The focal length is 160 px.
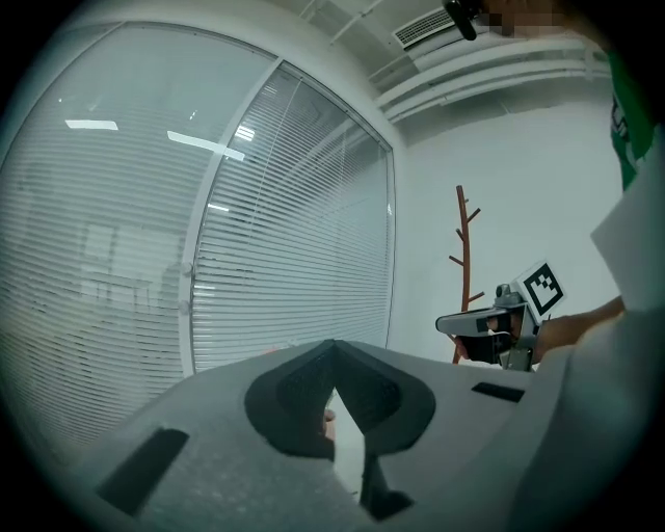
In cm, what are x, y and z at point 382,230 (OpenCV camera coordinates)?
(35.4, -23.3, 104.1)

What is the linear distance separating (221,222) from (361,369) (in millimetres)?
541

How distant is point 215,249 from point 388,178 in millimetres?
1274

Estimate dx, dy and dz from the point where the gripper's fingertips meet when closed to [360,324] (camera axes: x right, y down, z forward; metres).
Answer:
(0.153, 0.292, 0.737)

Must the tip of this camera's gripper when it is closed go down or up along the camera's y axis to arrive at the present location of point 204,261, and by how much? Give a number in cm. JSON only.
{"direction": "up", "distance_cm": 6.1}

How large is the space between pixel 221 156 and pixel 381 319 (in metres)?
1.188

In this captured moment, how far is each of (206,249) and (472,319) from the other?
620 millimetres

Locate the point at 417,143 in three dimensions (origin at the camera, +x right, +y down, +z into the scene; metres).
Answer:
(0.897, -1.261, 1.285)

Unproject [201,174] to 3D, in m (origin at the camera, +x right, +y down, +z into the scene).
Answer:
(-0.405, -0.279, 0.363)

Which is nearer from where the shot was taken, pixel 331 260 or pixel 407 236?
pixel 331 260

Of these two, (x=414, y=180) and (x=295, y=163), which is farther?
(x=414, y=180)

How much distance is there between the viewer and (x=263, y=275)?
0.518 meters

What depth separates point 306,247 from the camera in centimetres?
63.5

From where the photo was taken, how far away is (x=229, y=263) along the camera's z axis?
1.459ft

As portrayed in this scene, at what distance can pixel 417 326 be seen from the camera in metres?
0.953

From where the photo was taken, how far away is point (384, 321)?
3.383 ft

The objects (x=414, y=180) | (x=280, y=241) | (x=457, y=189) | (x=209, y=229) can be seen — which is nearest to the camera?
(x=209, y=229)

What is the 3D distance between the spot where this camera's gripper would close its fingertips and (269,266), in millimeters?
484

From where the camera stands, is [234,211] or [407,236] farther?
[407,236]

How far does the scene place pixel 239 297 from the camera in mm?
461

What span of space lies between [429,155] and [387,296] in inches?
54.71

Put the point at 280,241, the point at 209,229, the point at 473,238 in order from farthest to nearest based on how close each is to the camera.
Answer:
the point at 473,238
the point at 280,241
the point at 209,229

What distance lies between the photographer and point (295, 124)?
58.8cm

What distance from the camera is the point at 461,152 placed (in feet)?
3.122

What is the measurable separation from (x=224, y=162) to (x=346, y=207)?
588 millimetres

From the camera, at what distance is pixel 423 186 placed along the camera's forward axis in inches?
46.46

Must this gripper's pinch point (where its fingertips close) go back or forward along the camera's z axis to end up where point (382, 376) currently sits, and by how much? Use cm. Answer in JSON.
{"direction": "back", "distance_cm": 5.4}
